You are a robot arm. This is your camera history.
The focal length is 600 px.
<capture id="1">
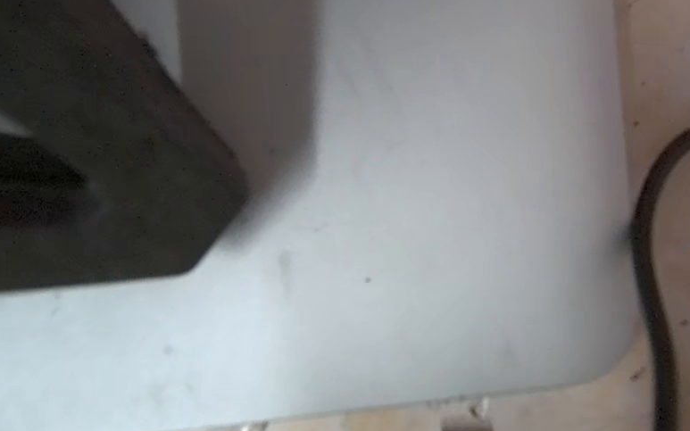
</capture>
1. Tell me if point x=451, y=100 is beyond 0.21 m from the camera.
No.
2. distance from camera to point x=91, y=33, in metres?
0.059 m.
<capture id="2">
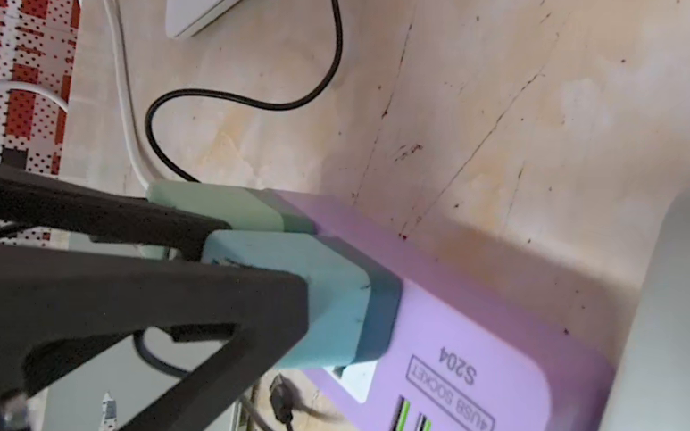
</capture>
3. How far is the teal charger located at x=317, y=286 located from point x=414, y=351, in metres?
0.034 m.
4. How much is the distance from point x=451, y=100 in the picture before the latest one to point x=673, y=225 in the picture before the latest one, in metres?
0.044 m.
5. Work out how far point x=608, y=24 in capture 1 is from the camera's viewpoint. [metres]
0.083 m.
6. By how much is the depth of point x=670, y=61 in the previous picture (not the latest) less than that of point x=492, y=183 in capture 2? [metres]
0.101 m.
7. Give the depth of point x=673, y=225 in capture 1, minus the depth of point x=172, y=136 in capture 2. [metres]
-0.328 m.
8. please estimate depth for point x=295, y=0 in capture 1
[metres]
0.090 m.
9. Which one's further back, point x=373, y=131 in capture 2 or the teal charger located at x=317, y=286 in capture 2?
Point x=373, y=131 in capture 2.
